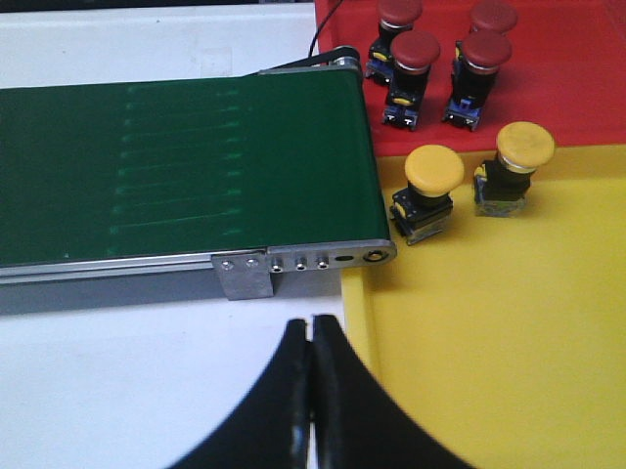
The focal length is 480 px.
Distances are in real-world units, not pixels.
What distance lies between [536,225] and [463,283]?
3.20 inches

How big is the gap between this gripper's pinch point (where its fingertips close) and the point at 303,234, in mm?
180

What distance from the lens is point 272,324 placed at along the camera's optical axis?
1.118 feet

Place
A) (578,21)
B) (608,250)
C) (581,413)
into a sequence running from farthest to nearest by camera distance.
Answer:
(578,21)
(608,250)
(581,413)

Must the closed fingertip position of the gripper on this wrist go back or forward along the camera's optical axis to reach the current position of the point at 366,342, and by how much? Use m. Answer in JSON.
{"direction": "forward", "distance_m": 0.187}

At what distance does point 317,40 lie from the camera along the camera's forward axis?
46.5 cm

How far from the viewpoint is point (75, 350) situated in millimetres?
332

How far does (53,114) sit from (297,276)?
8.24 inches

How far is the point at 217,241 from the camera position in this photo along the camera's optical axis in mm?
293

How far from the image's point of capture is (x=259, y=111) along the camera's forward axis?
0.347 meters

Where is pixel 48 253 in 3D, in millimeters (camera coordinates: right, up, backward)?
(-156, -18, -289)

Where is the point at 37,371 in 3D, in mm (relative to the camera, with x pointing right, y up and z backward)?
(-182, -99, -325)

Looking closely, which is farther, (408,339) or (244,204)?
(408,339)

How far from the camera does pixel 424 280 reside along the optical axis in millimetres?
353

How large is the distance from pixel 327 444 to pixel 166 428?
0.874 feet

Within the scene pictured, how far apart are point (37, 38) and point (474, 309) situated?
0.490 meters

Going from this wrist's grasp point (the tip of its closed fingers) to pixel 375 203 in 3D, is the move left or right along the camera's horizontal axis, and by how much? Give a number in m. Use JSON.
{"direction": "right", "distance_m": 0.039}

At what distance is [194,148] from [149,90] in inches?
2.61

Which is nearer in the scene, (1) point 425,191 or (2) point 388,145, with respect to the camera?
(1) point 425,191

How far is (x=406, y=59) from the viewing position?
0.366 meters

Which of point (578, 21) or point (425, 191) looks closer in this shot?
point (425, 191)

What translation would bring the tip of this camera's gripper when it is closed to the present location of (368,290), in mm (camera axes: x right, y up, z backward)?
(38, -16, -224)

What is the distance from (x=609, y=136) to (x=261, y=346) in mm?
314

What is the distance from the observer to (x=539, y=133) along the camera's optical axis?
325 millimetres

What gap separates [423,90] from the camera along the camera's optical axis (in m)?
0.399

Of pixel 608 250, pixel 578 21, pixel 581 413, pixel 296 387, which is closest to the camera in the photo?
pixel 296 387

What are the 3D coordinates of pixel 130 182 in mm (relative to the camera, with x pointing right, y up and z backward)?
(-117, 27, -315)
